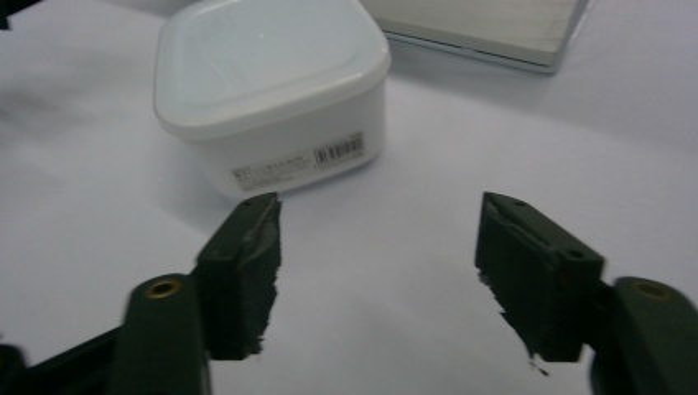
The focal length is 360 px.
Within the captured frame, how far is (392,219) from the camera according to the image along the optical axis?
185 mm

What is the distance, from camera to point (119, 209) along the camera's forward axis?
8.43 inches

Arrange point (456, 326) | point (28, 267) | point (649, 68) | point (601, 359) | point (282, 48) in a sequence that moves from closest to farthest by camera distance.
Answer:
point (601, 359), point (456, 326), point (282, 48), point (28, 267), point (649, 68)

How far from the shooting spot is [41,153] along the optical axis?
0.256 meters

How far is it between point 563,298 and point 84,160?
0.949ft

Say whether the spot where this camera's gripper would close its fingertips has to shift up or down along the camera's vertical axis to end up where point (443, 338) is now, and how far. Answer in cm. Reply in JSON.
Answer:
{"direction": "down", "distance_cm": 5.2}

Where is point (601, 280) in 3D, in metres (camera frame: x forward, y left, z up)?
(0.069, -0.049, -0.016)

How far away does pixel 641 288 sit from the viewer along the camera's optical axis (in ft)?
0.216

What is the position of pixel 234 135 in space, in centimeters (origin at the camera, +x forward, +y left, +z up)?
(15.7, 5.0, 2.7)

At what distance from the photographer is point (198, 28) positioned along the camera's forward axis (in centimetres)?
19.6

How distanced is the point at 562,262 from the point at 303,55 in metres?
0.141

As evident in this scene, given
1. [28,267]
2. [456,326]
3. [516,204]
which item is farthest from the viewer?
[28,267]

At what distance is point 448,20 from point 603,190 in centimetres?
15.9

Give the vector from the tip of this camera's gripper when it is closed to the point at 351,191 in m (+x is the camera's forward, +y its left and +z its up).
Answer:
(0.088, 0.007, 0.010)

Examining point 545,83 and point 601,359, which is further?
point 545,83

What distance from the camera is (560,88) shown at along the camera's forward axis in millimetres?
226

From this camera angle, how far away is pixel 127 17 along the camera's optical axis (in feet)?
1.237

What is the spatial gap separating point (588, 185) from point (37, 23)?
0.548m

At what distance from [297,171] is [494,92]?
0.141 metres

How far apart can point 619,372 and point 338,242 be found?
5.17 inches

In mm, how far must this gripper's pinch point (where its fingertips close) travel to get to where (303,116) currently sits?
69

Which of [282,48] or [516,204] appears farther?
[282,48]

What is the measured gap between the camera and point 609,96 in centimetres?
21.7

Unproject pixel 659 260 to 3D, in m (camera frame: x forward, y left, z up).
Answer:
(0.155, -0.136, -0.028)

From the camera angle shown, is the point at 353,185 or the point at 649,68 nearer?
the point at 353,185

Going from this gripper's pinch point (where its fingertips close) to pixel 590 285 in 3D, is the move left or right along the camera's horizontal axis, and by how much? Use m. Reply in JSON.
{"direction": "right", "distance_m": 0.038}

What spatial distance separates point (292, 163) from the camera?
0.591 feet
